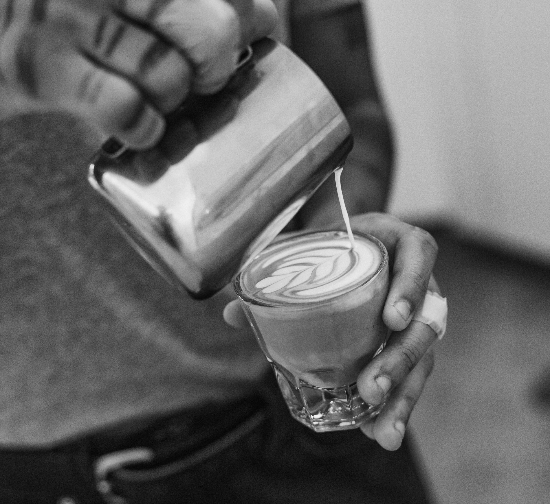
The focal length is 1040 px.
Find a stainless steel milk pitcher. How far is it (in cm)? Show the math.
Pixel: (225, 170)
Opposite edges: (135, 247), (324, 87)
Apparent span = √((324 - 135)² + (247 - 87)²) = 248 px
Actual span ≈ 10.6 cm
Depth = focal length · actual span / apparent span = 1040 · 10.6 / 248 = 44.5 cm
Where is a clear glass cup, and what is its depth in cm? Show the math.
Pixel: (321, 340)
Opposite edges: (312, 233), (330, 429)
Apparent span = √((330 - 312)² + (429 - 233)²) = 197 px
Actual span ≈ 9.7 cm
Depth = focal length · actual span / apparent span = 1040 · 9.7 / 197 = 51.2 cm
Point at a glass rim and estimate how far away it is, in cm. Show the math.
Pixel: (323, 301)
Opposite edges: (237, 296), (387, 251)
Apparent span = √((387 - 237)² + (296 - 251)²) = 157 px
Actual span ≈ 7.6 cm
Depth = focal length · actual span / apparent span = 1040 · 7.6 / 157 = 50.3 cm
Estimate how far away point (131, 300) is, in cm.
60.7
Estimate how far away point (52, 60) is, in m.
0.398
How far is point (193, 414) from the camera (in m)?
0.652
